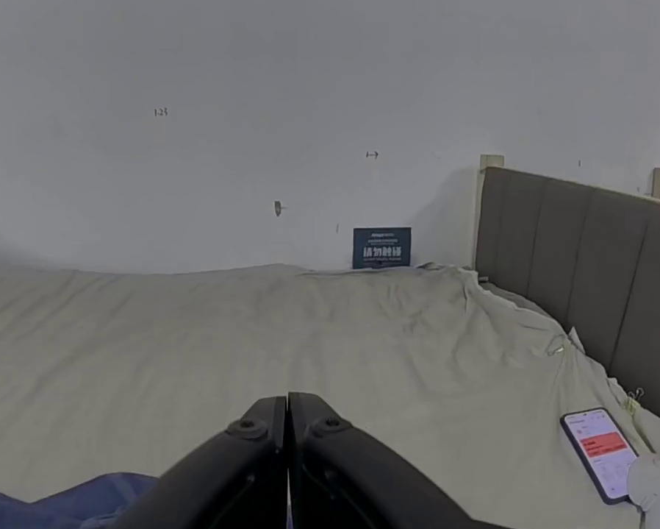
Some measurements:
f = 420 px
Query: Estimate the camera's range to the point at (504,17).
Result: 107.9 cm
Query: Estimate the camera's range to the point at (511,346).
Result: 71.6 cm
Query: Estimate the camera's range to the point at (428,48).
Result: 109.2 cm
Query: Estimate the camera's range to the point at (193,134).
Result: 109.9 cm
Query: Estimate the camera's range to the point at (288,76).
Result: 108.0 cm
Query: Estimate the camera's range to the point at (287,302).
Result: 95.5 cm
